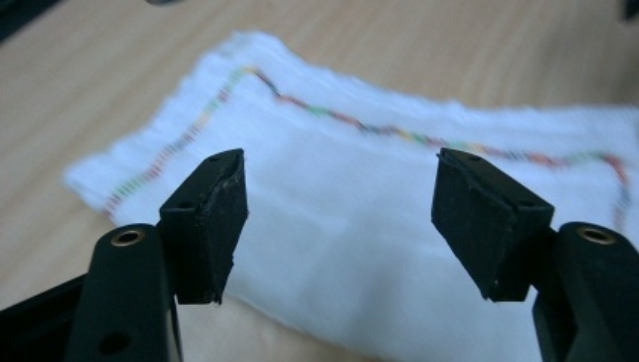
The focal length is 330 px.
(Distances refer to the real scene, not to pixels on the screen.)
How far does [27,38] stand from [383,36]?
28.9 centimetres

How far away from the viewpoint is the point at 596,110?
180mm

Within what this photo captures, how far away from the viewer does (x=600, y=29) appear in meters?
0.21

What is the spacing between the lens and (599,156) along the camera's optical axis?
16.7cm

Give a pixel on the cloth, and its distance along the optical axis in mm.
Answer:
[362,227], 158 mm

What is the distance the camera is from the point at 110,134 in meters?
0.21

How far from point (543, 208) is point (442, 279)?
8.2 cm

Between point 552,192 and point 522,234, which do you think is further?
point 552,192

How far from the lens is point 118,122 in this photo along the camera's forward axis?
21.3 cm

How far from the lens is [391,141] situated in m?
0.18

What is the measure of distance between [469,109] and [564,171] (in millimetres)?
58

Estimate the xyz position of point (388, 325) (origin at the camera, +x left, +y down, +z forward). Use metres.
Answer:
(-0.028, 0.060, 0.136)

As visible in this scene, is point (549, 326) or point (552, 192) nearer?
point (549, 326)

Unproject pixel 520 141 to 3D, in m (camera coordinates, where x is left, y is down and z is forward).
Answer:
(-0.109, -0.022, 0.176)

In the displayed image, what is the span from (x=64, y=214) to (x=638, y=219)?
292 millimetres

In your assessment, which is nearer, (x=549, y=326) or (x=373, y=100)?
(x=549, y=326)

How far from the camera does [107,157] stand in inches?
7.84

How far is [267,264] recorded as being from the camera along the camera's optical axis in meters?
0.16
